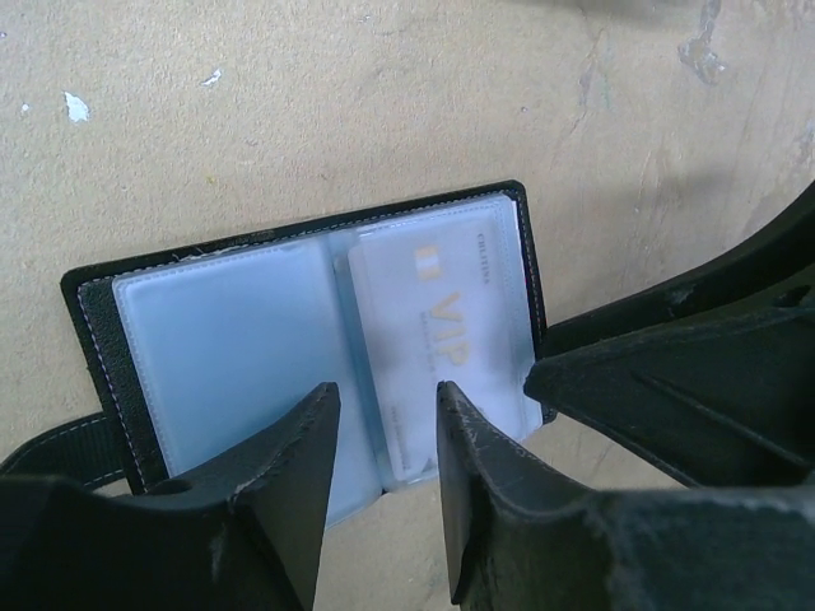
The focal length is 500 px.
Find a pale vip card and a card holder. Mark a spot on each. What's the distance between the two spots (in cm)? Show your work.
Pale vip card: at (428, 279), depth ≈ 17.1 cm
Card holder: at (386, 302), depth ≈ 16.6 cm
Gap across the image ≈ 1.6 cm
Depth gap = 17.1 − 16.6 = 0.5 cm
Distance = √(gap across the image² + depth gap²) = √(1.6² + 0.5²) = 1.7 cm
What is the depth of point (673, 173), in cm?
24.6
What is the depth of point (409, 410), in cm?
17.7
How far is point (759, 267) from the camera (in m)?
0.16
